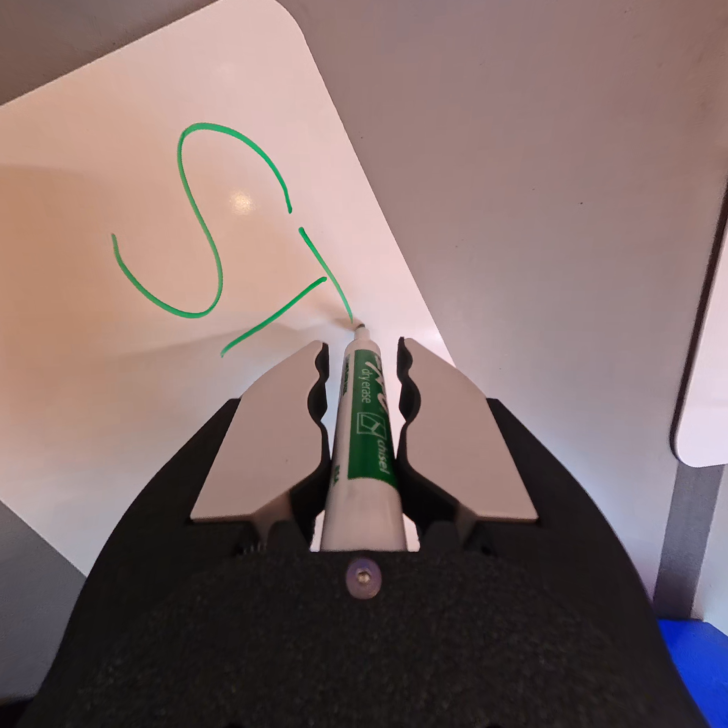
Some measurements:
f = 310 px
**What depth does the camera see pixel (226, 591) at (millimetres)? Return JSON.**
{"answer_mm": 48}

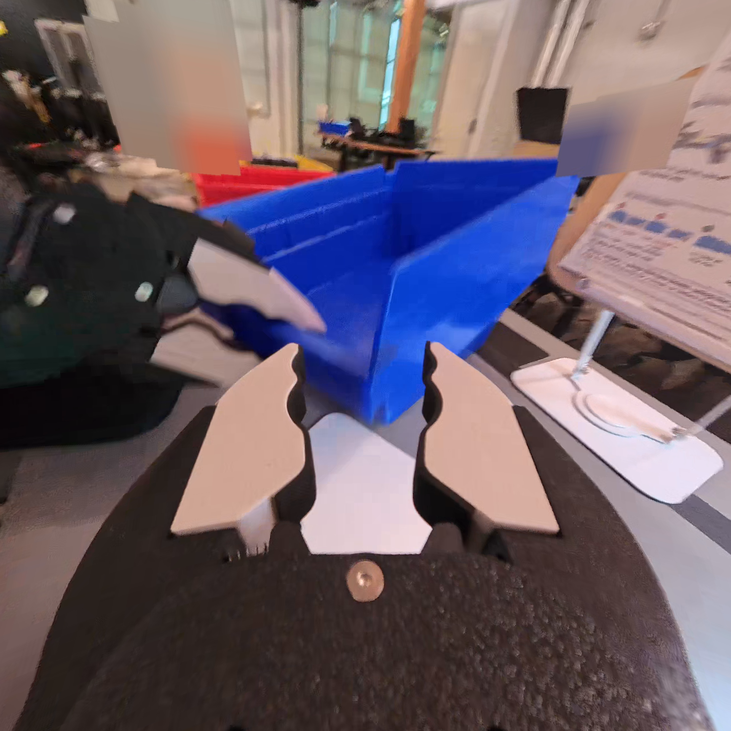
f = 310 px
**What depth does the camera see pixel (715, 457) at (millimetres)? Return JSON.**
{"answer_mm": 389}

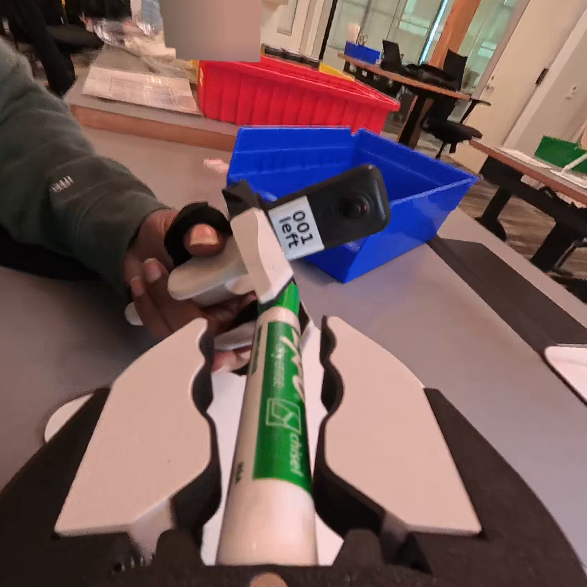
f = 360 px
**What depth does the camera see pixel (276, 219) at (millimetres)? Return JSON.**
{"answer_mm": 273}

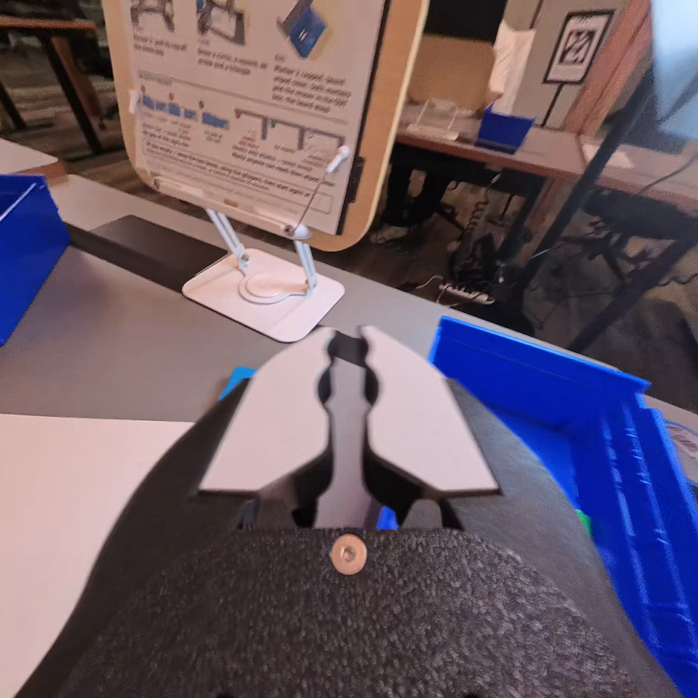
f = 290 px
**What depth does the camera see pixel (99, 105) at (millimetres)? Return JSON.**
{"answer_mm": 3164}

